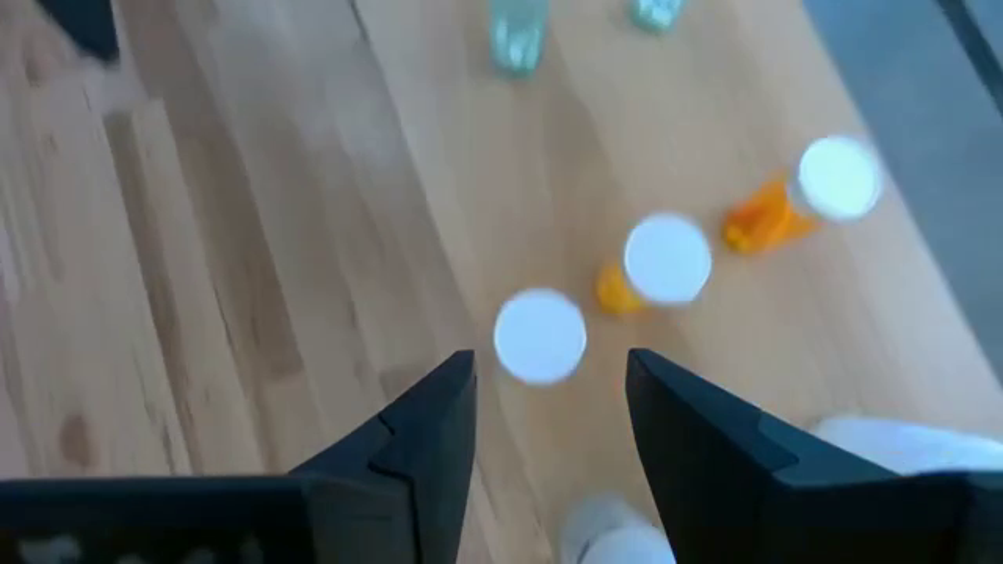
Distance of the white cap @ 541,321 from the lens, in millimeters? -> Estimated at 142 millimeters.
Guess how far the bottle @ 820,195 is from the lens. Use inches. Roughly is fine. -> Around 6 inches.
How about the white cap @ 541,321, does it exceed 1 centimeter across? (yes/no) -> yes
